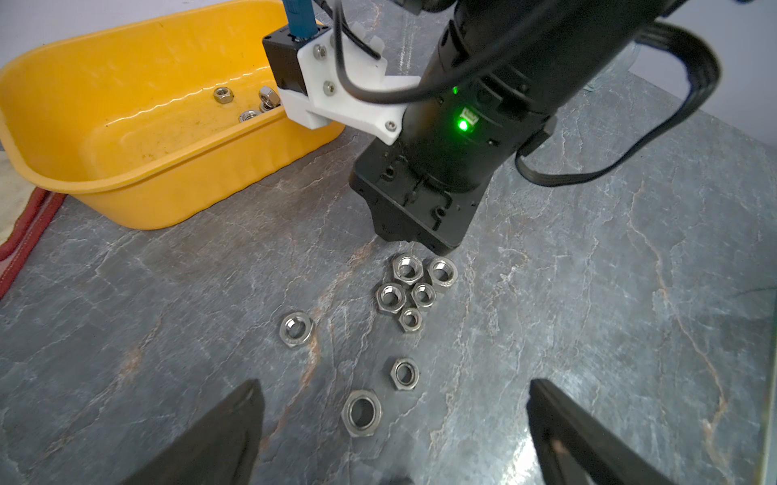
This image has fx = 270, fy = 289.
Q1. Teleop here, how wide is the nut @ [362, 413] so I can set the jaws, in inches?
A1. 1.0 in

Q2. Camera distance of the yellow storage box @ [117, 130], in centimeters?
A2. 25.8 cm

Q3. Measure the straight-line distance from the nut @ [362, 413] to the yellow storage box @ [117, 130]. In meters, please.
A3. 0.325 m

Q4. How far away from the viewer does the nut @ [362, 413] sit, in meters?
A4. 0.176 m

